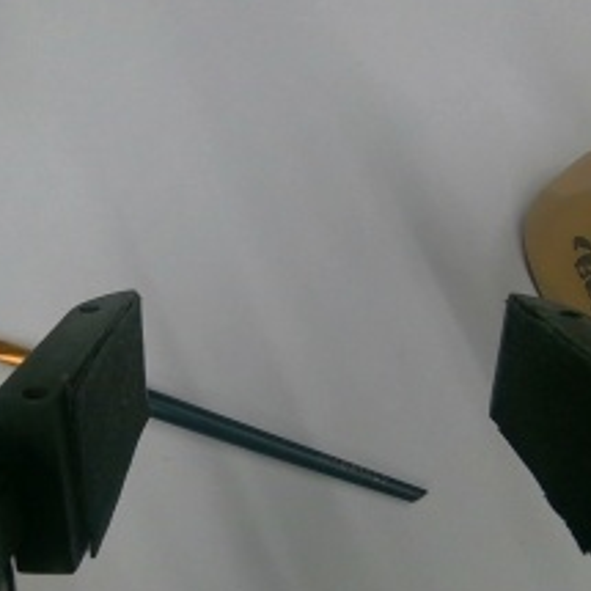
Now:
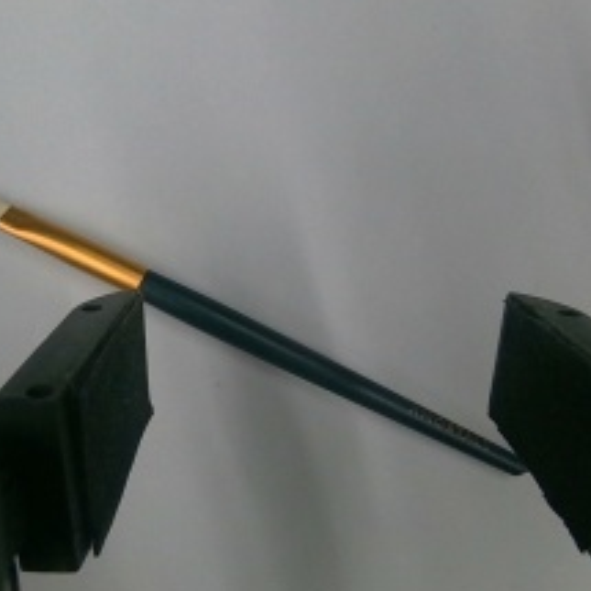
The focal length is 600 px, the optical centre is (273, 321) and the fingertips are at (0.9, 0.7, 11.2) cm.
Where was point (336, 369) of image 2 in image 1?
[272, 438]
